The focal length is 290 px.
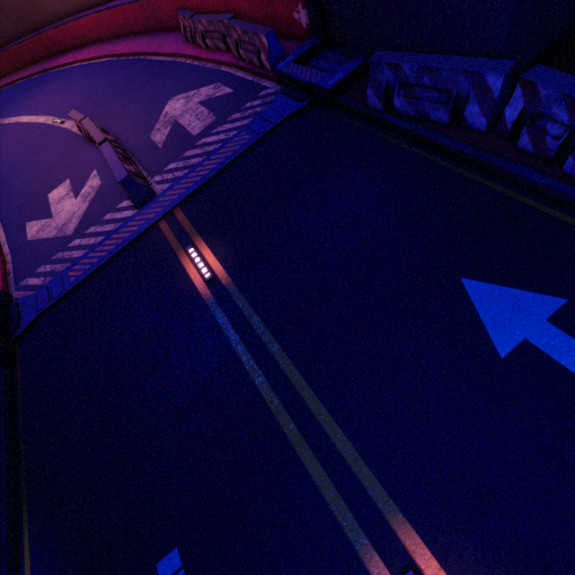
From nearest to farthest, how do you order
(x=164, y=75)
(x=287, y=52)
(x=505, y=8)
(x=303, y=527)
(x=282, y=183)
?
(x=303, y=527), (x=505, y=8), (x=282, y=183), (x=287, y=52), (x=164, y=75)

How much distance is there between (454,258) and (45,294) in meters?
9.28

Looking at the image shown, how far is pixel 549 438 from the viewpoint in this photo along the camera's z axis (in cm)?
313

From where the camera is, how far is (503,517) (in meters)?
2.98

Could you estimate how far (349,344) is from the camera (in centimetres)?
431

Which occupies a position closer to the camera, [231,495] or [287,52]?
[231,495]

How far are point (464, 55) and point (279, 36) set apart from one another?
22.9ft

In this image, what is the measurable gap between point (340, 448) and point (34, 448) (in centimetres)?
571

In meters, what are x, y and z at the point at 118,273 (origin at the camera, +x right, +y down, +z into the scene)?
(-4.07, -0.33, 6.91)

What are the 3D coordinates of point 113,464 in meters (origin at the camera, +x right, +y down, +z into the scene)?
(-2.84, 2.88, 4.70)

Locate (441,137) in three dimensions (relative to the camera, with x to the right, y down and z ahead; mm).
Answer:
(2824, -2742, 5270)

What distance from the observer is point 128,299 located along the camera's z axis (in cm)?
636

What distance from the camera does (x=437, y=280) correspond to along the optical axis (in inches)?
170

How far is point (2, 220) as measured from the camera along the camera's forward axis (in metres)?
10.6

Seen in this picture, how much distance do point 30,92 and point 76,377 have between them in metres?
22.0

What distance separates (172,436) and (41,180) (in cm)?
1192

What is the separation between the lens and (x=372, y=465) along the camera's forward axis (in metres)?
3.54

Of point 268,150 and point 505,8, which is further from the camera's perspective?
point 268,150

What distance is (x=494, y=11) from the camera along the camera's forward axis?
14.4ft

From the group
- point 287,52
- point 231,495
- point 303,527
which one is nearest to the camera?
point 303,527

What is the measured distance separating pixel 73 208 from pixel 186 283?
6.15 m

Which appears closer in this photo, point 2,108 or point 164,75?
point 164,75

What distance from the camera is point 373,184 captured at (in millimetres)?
5555
